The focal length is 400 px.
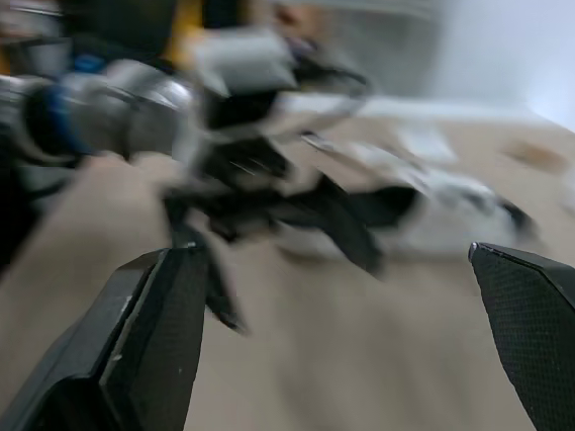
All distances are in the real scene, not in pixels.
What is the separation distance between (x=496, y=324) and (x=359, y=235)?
118 millimetres

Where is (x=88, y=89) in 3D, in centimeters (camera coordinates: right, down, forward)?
(-14.4, -9.2, 28.9)

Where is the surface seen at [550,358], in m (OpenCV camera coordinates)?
(0.047, 0.026, 0.068)

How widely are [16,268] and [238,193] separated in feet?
0.80

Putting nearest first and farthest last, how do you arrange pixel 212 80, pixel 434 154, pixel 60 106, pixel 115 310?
pixel 115 310, pixel 212 80, pixel 60 106, pixel 434 154

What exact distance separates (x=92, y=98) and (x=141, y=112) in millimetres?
42

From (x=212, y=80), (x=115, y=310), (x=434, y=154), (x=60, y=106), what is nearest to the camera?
(x=115, y=310)

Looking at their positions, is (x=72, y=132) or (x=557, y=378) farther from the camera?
(x=72, y=132)

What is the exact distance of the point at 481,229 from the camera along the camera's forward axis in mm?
354

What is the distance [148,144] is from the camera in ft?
0.97

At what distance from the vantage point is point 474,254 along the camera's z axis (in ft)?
0.34

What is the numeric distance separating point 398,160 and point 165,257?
20.34 inches

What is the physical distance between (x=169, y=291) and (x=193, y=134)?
160 mm

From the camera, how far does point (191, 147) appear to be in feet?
0.74

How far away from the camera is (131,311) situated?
0.211ft

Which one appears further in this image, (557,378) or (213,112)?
(213,112)

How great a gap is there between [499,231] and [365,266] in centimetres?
21.5

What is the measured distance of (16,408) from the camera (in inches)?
2.13

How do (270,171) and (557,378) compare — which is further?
(270,171)

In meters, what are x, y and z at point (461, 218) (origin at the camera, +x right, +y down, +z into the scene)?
(0.157, 0.002, 0.348)

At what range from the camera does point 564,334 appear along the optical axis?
0.07 m

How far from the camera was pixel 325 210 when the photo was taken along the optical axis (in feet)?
0.75

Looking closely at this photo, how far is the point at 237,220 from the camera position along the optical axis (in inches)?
9.02
